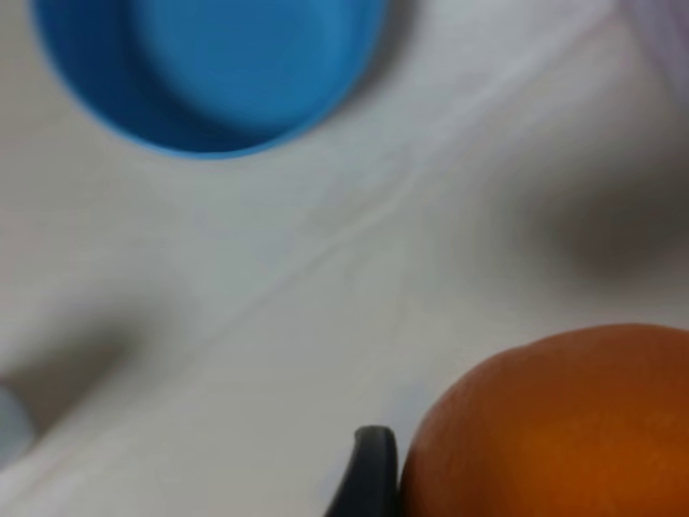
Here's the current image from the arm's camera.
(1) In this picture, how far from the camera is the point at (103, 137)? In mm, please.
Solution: 288 millimetres
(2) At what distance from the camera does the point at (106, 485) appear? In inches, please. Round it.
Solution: 12 inches
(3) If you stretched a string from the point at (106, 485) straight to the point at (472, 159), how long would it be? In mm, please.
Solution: 224 millimetres
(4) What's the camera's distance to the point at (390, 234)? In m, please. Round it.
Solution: 0.30 metres
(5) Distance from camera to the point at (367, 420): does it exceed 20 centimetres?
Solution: yes
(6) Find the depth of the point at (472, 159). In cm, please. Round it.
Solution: 30 centimetres
